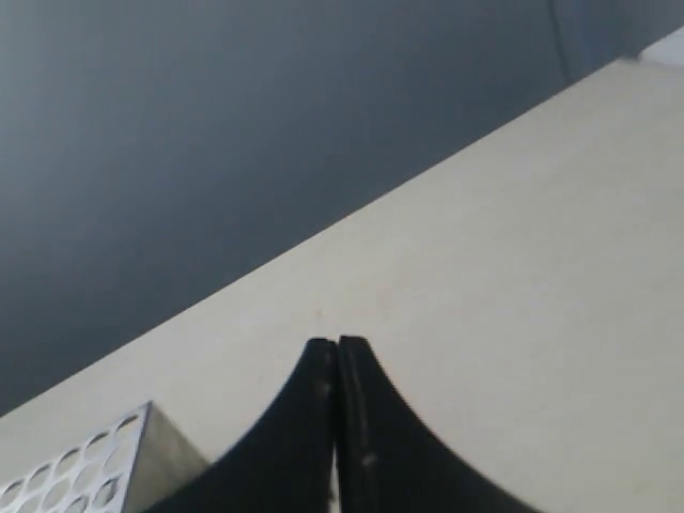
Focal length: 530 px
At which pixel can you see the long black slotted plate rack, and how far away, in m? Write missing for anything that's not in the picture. missing
